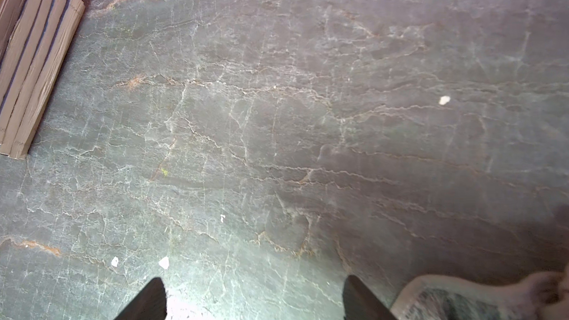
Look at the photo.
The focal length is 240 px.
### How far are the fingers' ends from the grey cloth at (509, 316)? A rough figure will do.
Roughly 13 cm.

